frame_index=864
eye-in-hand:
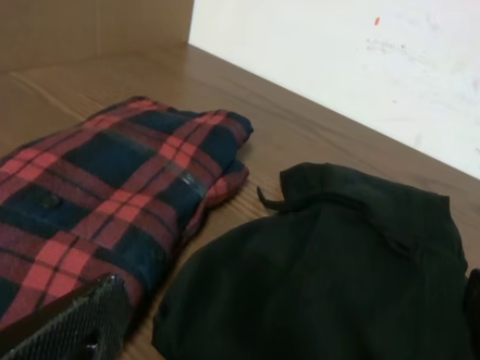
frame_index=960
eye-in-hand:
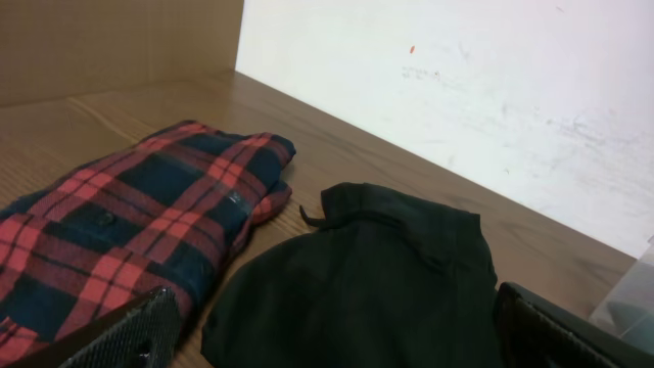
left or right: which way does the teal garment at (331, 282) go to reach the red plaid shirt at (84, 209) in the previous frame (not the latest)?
left
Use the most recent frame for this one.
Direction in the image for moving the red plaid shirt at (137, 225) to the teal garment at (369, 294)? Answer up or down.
down
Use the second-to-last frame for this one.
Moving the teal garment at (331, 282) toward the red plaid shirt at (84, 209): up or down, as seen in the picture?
up
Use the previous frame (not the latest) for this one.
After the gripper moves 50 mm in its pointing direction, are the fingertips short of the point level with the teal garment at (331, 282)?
yes
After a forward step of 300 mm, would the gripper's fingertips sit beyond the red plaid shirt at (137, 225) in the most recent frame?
yes
